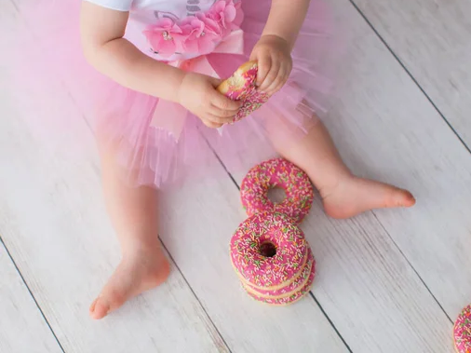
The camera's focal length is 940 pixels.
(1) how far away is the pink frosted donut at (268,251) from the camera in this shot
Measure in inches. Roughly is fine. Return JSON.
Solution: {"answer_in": 44}
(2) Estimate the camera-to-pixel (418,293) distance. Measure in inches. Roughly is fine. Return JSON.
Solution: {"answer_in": 45}
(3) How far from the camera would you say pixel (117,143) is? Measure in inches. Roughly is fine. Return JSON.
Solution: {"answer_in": 44}
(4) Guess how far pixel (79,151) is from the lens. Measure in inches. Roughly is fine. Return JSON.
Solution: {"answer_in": 47}
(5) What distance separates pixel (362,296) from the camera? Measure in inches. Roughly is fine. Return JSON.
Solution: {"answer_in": 45}
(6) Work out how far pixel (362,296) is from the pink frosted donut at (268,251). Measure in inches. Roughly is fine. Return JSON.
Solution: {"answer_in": 5}
